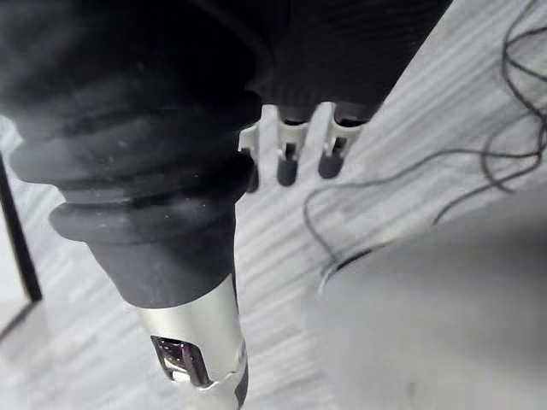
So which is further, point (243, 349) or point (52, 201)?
Point (52, 201)
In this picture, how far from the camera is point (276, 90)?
3.4 inches
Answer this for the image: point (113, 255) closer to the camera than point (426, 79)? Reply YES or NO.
YES
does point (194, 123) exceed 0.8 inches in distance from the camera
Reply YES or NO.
YES
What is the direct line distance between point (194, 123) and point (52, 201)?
51.5 inches
